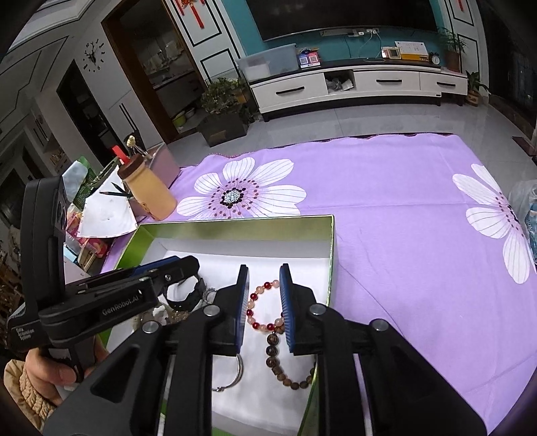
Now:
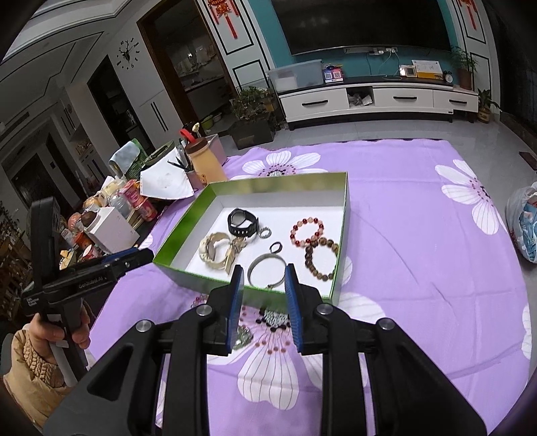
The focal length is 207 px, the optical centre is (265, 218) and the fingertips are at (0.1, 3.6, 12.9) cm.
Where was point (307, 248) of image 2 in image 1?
[270, 338]
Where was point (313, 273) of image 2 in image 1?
[279, 378]
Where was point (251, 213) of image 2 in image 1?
[199, 264]
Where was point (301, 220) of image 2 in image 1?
[263, 284]
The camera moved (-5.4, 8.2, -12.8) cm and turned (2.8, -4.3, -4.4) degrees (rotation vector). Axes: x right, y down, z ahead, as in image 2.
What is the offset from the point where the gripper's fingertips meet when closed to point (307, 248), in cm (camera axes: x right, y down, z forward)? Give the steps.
Same point in image 1: (270, 338)
Lens distortion: too large to triangulate
Depth ≈ 30.0 cm
Right of the camera ≈ 6.2 cm
Down from the camera ≈ 4.5 cm
From the fingertips = (right, down, depth) - fingertips = (6.2, 4.5, 30.0) - (0.1, 3.6, 12.9) = (6.1, 0.9, 17.1) cm
Between the fingers? no
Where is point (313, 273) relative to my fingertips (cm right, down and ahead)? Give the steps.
Same point in image 1: (279, 378)
Lens distortion: too large to triangulate
Depth ≈ 27.1 cm
Right of the camera ≈ 6.6 cm
Down from the camera ≈ 7.6 cm
From the fingertips = (right, down, depth) - fingertips = (6.6, 7.6, 27.1) - (0.1, 3.6, 12.9) = (6.5, 4.0, 14.2) cm
Between the fingers? no
